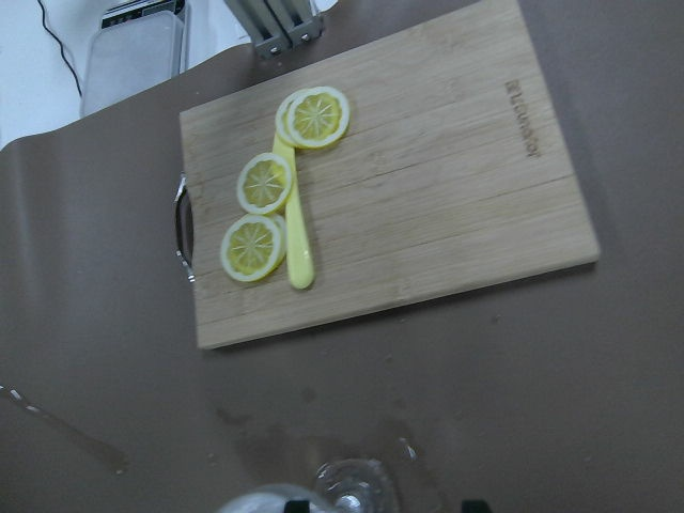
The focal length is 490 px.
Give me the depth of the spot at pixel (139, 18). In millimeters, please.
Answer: roughly 675 millimeters
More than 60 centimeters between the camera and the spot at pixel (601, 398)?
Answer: no
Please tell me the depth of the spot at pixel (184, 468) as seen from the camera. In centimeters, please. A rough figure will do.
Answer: roughly 43 centimeters
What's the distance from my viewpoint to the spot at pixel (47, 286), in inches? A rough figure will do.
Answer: roughly 21 inches
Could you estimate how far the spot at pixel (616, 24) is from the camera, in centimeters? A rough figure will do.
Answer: roughly 40 centimeters
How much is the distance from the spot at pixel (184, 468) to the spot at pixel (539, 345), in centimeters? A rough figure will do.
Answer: roughly 31 centimeters
